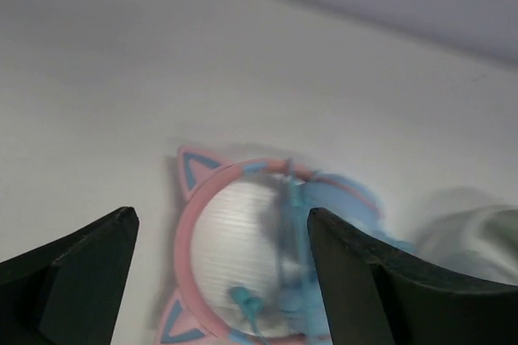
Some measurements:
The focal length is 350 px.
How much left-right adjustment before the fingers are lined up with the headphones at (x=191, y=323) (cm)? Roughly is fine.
Left 3 centimetres

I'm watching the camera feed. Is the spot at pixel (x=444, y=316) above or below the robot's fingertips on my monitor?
Below

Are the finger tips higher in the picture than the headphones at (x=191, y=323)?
Yes

